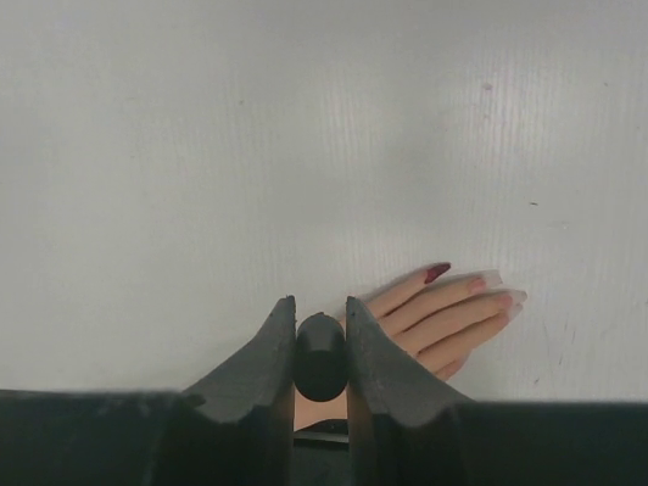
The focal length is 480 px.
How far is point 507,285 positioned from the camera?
34.3cm

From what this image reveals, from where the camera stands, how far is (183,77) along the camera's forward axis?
1.108ft

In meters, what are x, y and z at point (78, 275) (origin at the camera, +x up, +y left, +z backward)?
(-0.029, 0.214, -0.413)

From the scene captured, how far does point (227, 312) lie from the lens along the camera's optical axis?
397 mm

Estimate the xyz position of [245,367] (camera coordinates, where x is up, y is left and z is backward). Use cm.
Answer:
(-2.3, 1.5, -8.9)

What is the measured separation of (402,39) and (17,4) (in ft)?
0.909

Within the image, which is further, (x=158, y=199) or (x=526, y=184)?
(x=158, y=199)

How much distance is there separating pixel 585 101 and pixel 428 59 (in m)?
0.101

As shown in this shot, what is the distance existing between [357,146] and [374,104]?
0.100 ft

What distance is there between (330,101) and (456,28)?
0.091 metres

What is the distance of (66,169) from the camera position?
1.247ft

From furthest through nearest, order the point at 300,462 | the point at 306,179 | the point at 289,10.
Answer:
the point at 300,462
the point at 306,179
the point at 289,10

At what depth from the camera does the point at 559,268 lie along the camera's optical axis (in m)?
0.332

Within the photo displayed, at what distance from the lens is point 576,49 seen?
286mm

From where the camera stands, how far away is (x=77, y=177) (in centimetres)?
38.0

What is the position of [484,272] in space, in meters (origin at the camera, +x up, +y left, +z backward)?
(-0.021, -0.116, -0.343)

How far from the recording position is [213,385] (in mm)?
80

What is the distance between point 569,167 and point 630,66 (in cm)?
6.7

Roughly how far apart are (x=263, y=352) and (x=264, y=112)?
0.265 m

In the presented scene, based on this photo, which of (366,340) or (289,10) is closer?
(366,340)

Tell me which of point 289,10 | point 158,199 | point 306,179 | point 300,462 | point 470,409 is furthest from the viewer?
point 300,462

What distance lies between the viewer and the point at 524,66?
295mm

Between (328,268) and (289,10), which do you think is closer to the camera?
(289,10)
